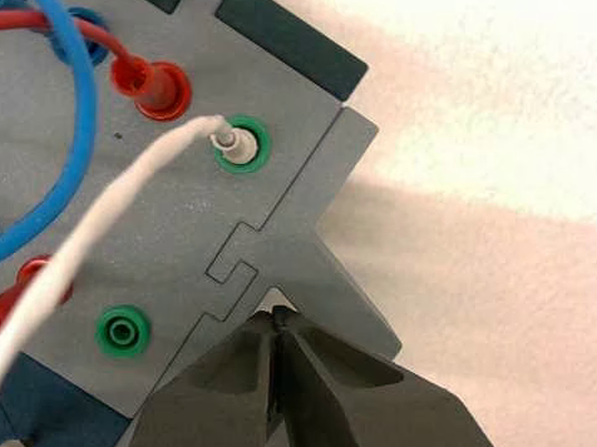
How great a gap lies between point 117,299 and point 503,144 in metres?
0.160

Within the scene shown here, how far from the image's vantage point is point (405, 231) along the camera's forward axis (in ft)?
0.730

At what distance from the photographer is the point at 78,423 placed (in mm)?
141

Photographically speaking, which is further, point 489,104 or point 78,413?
point 489,104

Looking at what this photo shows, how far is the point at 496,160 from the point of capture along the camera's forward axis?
0.721ft

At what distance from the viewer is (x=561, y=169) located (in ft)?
0.727

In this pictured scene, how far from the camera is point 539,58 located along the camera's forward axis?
0.214m

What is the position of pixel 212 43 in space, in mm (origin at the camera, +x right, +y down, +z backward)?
(-21, -45, -130)

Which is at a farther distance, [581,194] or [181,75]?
[581,194]

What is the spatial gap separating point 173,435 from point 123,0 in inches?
4.11

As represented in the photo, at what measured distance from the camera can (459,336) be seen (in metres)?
0.232

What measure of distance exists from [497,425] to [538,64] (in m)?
0.151

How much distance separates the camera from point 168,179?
0.133 meters

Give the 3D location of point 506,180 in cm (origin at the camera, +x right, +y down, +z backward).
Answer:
(8.1, -1.7, -22.1)

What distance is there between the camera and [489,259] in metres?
0.226

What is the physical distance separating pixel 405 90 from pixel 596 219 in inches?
3.66

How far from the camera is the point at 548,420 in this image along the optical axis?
0.791 feet

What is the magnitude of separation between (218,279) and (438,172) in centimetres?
11.7

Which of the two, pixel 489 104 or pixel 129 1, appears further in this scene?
pixel 489 104

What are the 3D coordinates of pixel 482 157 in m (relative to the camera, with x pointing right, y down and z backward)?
(0.072, -0.026, -0.219)

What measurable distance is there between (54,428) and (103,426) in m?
0.014
